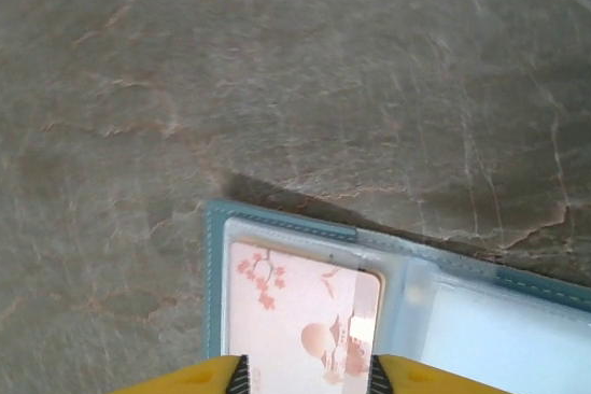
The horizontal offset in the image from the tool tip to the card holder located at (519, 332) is 5cm right.
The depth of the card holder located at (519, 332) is 11cm.
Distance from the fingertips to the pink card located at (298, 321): 5cm.
